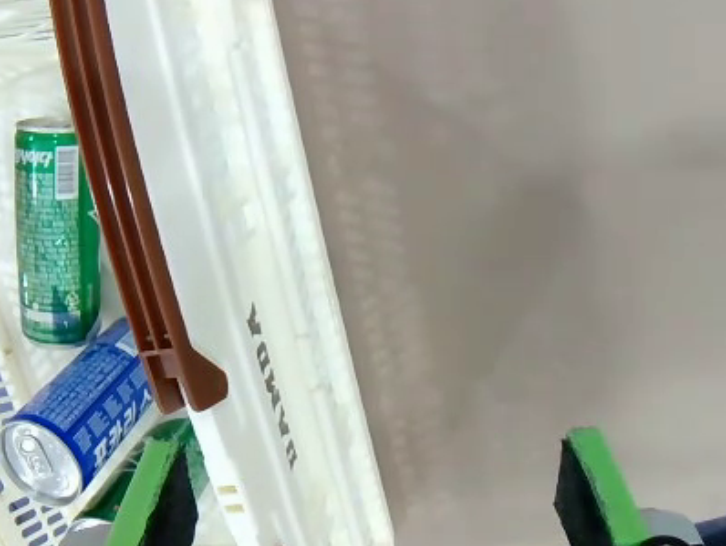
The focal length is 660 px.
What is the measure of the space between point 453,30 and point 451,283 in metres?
0.141

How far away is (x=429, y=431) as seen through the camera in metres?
0.406

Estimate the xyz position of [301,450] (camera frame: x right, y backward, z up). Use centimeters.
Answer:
(-2.7, -28.1, -7.7)

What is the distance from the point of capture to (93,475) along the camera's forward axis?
0.303 meters

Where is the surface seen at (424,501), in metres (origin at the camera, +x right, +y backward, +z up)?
(0.040, -0.422, -0.152)

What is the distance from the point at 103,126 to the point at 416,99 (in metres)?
0.215

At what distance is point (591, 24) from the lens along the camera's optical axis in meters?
0.321

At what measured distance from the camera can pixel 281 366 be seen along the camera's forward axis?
276 mm

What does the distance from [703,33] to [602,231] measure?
12.6cm

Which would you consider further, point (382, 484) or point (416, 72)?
point (382, 484)

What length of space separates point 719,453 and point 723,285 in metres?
0.121

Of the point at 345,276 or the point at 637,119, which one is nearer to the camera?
the point at 637,119

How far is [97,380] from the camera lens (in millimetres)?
330

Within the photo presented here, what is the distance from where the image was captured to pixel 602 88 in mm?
331

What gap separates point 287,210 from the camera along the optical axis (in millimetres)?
325

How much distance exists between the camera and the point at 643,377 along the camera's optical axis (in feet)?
1.238
